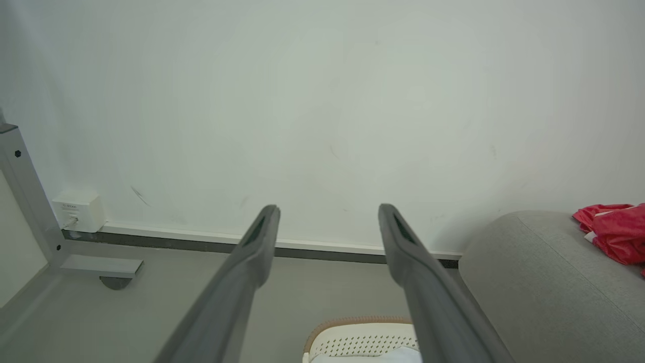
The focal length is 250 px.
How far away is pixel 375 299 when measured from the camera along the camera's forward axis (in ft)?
2.305

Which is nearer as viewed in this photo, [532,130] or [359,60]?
[359,60]

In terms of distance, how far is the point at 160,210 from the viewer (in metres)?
0.660

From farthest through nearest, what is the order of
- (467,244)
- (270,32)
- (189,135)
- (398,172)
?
(467,244), (398,172), (189,135), (270,32)

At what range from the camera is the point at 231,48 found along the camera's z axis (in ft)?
1.585

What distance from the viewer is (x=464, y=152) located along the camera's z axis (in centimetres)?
64.8

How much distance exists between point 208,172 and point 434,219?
0.662m

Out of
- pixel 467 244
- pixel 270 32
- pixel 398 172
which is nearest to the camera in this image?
pixel 270 32

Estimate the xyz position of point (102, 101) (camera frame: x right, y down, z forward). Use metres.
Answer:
(-0.479, -0.195, 0.509)

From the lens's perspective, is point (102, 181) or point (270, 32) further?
point (102, 181)

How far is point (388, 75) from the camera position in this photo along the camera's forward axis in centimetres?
53.5

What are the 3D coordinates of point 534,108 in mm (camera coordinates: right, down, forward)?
(529, -209, 600)

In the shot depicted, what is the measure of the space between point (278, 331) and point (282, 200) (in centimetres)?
32.4

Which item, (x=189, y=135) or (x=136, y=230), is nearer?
(x=189, y=135)

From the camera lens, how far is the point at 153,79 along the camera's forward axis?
499 mm

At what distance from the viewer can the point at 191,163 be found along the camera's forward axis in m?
0.599

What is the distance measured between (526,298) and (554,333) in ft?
0.251

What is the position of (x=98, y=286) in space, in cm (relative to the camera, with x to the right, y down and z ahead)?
(-55.5, 23.3, 57.7)

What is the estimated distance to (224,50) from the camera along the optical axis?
1.591 feet

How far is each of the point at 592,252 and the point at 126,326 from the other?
98.4 centimetres

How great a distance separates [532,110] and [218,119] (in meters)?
0.766

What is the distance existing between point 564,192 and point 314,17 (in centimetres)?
89.3

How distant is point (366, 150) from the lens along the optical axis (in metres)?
0.622
